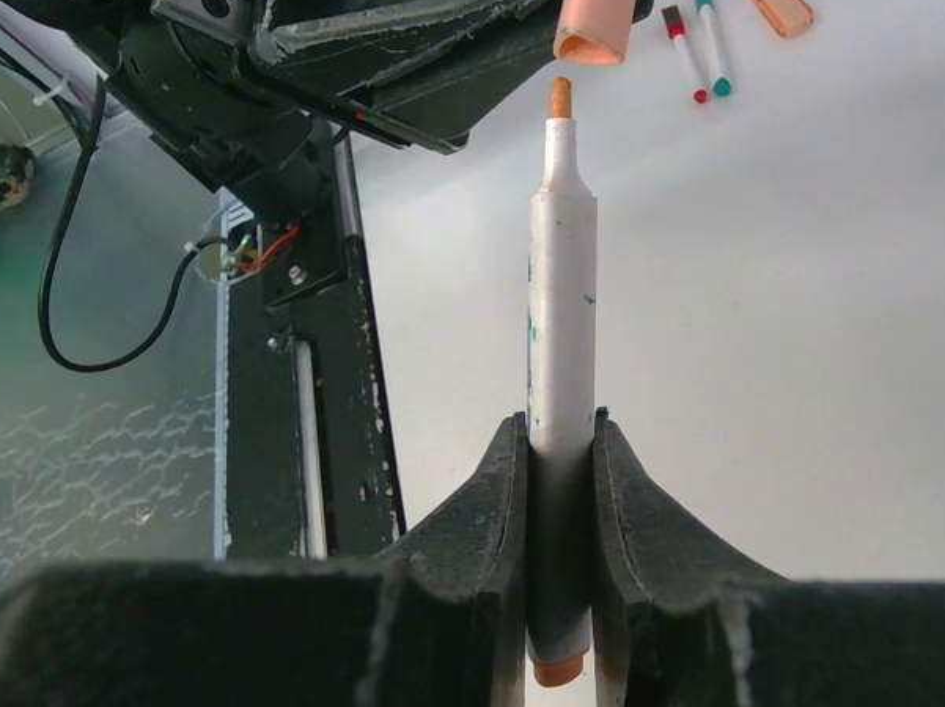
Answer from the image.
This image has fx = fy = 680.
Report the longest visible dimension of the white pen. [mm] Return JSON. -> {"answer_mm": 107}
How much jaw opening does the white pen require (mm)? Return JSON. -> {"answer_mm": 12}
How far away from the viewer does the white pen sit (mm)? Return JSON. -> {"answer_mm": 118}
